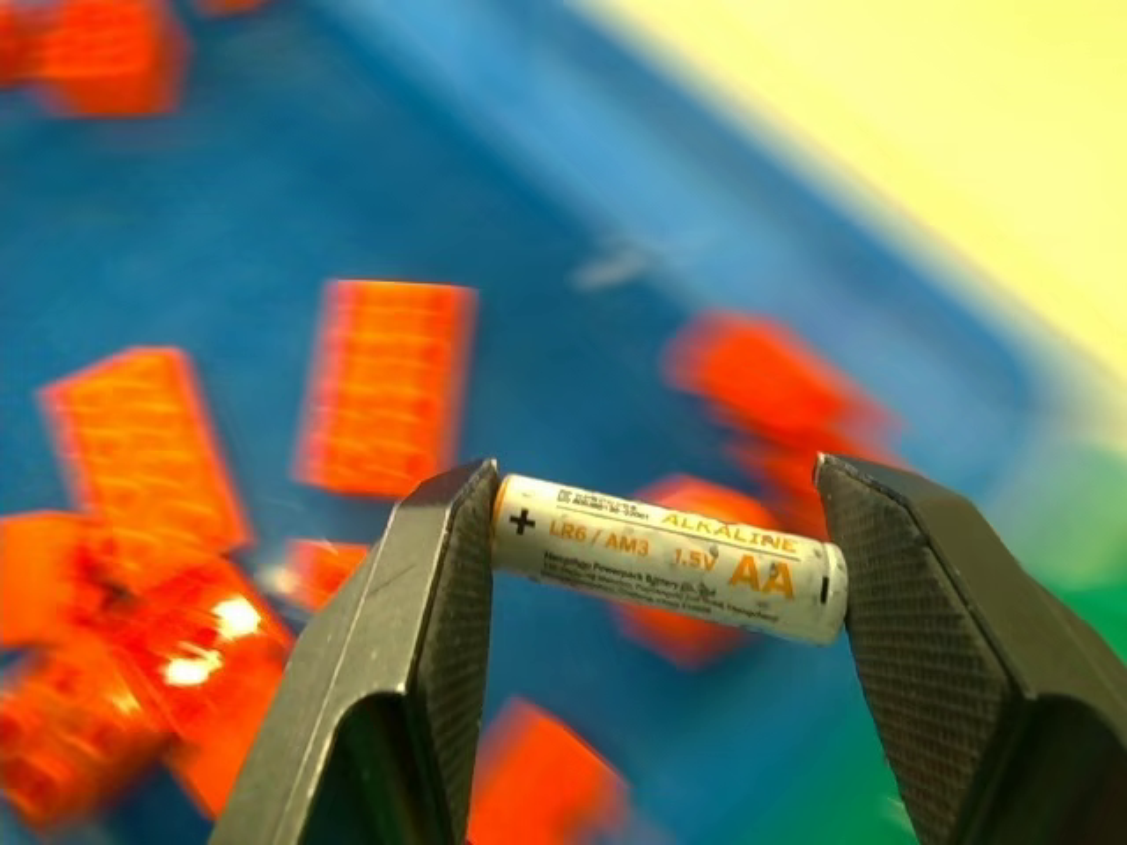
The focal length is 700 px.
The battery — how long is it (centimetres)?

approx. 4.7 centimeters

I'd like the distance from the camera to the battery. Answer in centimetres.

approx. 8.9 centimeters

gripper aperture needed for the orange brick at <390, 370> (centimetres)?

approx. 4.3 centimeters

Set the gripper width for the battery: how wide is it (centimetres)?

approx. 1.3 centimeters

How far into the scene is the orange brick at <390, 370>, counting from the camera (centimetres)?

approx. 19.9 centimeters

